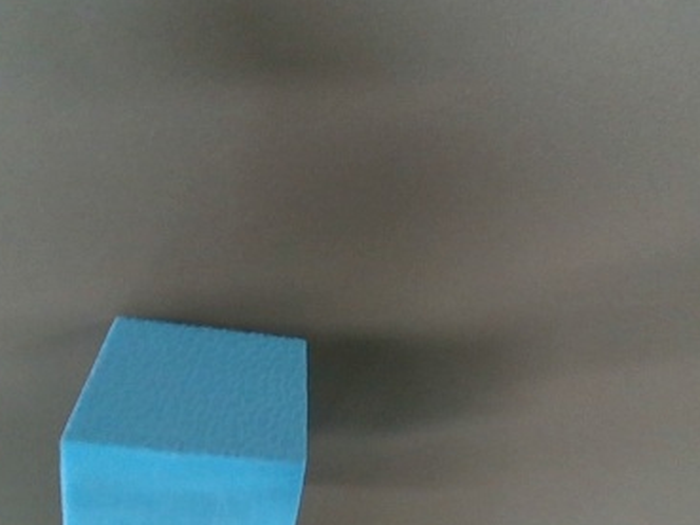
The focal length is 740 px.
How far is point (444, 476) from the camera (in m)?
0.27
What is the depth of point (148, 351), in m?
0.22
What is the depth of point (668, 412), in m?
0.26
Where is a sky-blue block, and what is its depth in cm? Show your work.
Pixel: (186, 431)
Edges: (62, 460), (302, 480)
Span in pixels = √((302 - 62)² + (480 - 460)²) = 241 px
Actual span ≈ 6.1 cm
Depth = focal length · actual span / span in pixels = 740 · 6.1 / 241 = 18.7 cm
